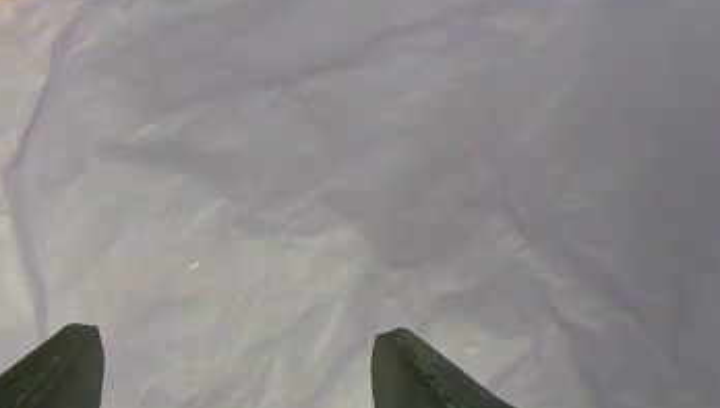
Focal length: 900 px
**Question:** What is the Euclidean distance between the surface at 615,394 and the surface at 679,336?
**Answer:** Approximately 3.0 cm

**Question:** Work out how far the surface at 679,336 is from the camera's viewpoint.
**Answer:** Approximately 32.7 cm

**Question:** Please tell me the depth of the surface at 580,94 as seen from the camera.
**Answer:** Approximately 34.7 cm

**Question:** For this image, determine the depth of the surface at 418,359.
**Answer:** Approximately 12.5 cm

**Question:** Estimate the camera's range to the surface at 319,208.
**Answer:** Approximately 36.3 cm

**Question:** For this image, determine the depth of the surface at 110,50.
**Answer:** Approximately 38.3 cm

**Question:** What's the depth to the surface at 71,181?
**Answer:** Approximately 38.5 cm

